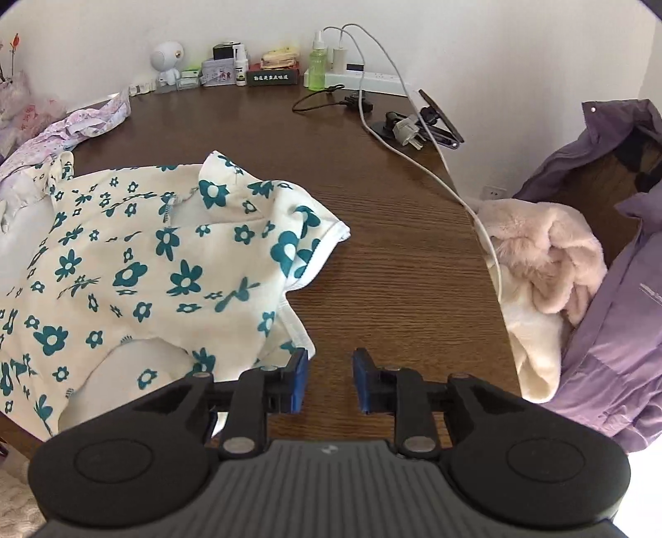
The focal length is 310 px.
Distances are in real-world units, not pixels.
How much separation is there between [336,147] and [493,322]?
272 millimetres

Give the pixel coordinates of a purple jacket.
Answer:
(621, 314)

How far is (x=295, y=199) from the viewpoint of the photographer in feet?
0.72

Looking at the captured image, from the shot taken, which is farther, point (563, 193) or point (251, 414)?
point (563, 193)

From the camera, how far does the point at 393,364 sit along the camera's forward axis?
0.616 feet

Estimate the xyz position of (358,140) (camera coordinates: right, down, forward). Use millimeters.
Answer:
(36, -184, 376)

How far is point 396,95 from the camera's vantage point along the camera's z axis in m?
0.53

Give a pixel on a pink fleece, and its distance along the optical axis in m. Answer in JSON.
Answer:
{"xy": [542, 257], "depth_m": 0.379}

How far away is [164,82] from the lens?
55.5cm

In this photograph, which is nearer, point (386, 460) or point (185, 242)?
point (386, 460)

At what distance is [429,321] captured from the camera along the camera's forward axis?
0.21m

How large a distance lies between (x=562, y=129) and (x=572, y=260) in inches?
21.53

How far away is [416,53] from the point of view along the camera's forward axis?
54.6 cm

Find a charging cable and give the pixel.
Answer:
(431,174)

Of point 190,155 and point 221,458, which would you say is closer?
point 221,458

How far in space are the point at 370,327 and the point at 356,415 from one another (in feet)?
0.20

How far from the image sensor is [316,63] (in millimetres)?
479

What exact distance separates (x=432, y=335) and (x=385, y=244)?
0.290 ft

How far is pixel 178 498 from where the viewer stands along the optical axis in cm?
3.7

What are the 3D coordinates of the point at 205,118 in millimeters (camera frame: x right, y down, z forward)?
(-205, -265, 426)
